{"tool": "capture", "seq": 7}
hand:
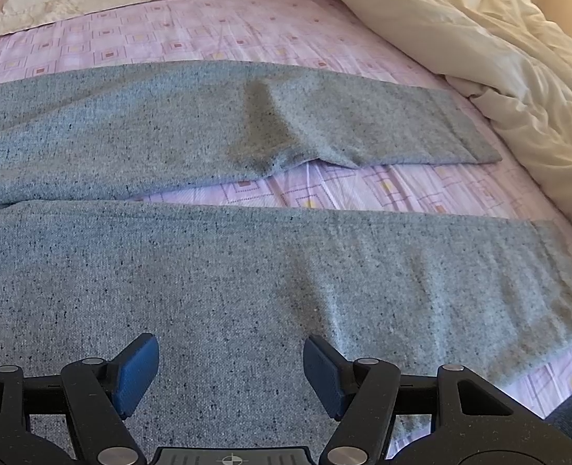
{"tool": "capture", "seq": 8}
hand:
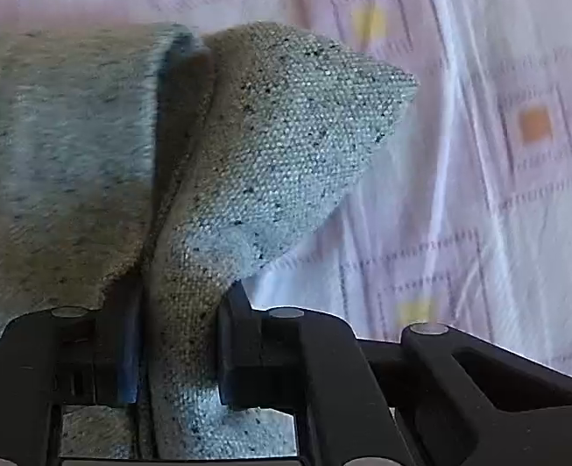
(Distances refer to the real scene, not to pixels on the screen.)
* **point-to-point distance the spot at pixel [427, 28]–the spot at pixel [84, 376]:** 0.15 metres.
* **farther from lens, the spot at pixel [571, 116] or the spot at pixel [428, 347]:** The spot at pixel [571, 116].
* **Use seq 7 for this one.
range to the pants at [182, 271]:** 0.23 metres.
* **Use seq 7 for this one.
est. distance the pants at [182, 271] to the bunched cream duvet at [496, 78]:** 0.48 metres.
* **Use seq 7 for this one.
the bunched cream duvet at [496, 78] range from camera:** 0.46 metres.
